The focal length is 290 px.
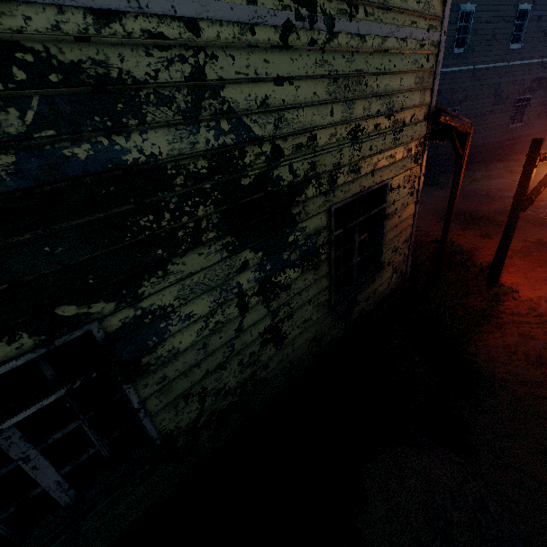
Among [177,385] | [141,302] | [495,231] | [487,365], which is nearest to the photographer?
[141,302]

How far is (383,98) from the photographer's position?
3.53 meters

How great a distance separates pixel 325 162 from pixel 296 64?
3.11 feet

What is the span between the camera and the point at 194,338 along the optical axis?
2557 mm

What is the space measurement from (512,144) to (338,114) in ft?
71.9

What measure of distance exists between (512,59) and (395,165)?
1807 centimetres

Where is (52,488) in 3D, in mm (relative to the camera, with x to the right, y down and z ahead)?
(-1616, 1576, 2104)

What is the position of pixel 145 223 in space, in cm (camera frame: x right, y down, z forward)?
(-87, -34, 196)

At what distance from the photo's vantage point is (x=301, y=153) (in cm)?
283

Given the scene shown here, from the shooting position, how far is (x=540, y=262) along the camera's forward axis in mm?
7918

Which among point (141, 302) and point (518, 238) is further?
point (518, 238)

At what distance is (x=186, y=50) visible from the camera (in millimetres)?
1837

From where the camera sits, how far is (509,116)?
1689 cm

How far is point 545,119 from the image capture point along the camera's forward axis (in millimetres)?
18345

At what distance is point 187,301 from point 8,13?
6.04 feet

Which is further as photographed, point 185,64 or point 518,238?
point 518,238

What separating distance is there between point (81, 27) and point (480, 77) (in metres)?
19.7

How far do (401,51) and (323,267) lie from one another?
2.76 meters

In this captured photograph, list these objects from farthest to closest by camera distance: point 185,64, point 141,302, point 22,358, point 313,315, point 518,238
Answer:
1. point 518,238
2. point 313,315
3. point 141,302
4. point 185,64
5. point 22,358

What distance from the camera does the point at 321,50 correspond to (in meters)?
2.62

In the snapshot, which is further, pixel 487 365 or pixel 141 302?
pixel 487 365

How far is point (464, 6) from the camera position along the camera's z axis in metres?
12.7

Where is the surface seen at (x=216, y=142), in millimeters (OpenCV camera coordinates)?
(-425, -972, 2153)
